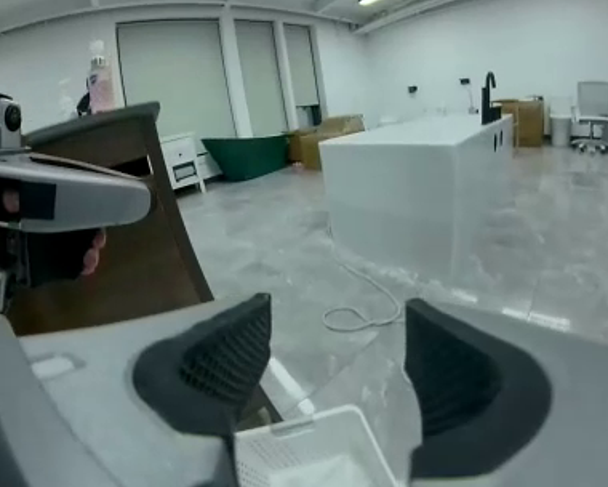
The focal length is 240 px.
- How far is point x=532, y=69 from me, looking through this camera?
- 219.3cm
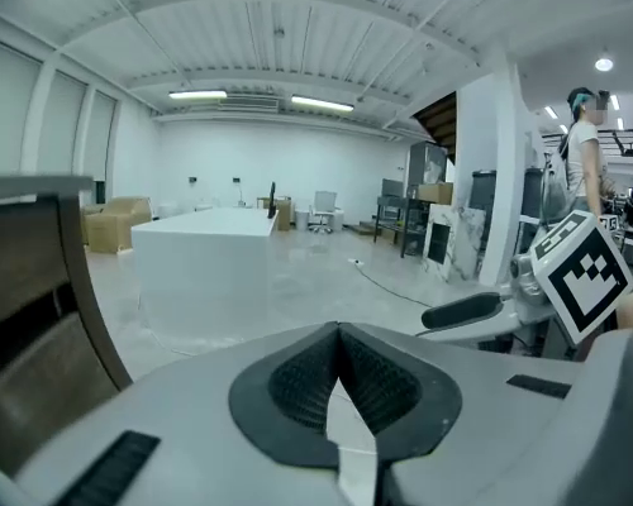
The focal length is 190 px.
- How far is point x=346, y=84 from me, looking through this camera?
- 267.2cm
